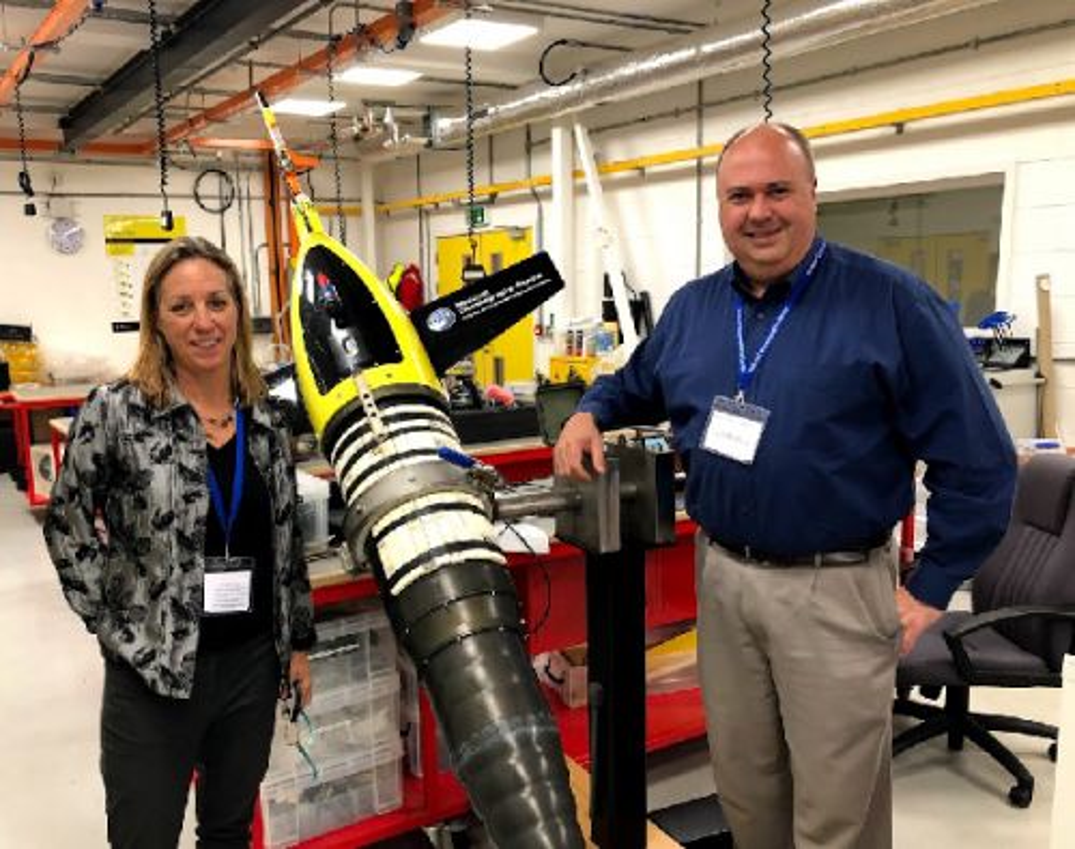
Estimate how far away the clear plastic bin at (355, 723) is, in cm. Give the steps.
Endpoints: (299, 723), (399, 723)
True size ~ 25.6 cm
Size in pixels = 399 - 299 = 100 px
Focal length ~ 930 px
Distance from the camera = focal length * true size / size in pixels = 930 * 25.6 / 100 = 238.1 cm
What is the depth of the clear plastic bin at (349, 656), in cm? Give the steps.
Endpoints: (348, 614), (348, 698)
True size ~ 21.3 cm
Size in pixels = 698 - 614 = 84 px
Distance from the camera = focal length * true size / size in pixels = 930 * 21.3 / 84 = 235.8 cm
